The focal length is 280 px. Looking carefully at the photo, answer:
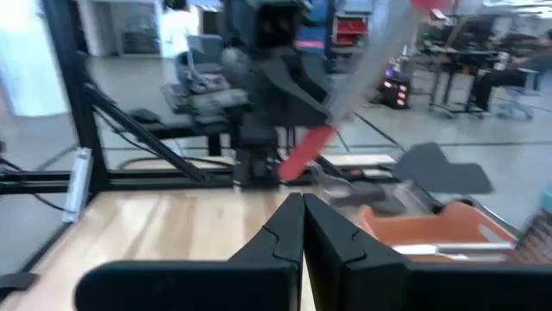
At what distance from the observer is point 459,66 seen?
4.454m

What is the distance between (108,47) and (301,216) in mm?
5890

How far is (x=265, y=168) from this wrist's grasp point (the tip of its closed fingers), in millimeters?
557

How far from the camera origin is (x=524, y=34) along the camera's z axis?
4140mm

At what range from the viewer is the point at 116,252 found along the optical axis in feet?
1.526

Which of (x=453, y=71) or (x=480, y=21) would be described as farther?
(x=453, y=71)

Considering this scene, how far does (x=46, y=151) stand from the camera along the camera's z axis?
2.788 meters

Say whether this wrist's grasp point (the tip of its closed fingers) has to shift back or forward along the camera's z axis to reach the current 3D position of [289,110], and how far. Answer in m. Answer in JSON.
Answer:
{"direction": "forward", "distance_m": 0.117}

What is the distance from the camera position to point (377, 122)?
4.055m

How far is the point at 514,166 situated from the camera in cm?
291.4

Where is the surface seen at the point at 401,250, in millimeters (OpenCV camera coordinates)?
(206, 154, 461)

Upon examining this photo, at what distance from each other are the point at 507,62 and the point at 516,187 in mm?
2786

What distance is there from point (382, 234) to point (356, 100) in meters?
0.364

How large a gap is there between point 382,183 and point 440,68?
4.996 m

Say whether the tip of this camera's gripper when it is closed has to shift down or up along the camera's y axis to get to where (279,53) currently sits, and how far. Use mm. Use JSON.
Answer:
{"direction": "up", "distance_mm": 115}

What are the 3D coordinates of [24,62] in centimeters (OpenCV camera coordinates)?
(-295.2, -110.0, 327.6)

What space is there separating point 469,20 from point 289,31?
5.169 metres

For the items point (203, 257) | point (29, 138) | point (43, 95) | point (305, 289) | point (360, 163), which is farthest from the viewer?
point (43, 95)

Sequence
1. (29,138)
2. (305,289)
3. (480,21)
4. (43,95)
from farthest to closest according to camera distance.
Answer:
(480,21)
(43,95)
(29,138)
(305,289)

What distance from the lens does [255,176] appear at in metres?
0.662

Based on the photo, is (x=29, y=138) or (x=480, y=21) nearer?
(x=29, y=138)

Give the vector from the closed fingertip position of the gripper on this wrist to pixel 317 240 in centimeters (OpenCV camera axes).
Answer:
(0.1, 0.4, -3.2)

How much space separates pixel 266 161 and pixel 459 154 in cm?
325.3

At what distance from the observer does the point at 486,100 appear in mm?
4320

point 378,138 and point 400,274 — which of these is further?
point 378,138

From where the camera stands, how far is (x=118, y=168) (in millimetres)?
705

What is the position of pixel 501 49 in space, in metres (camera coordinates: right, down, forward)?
(3.410, -1.618, 4.226)
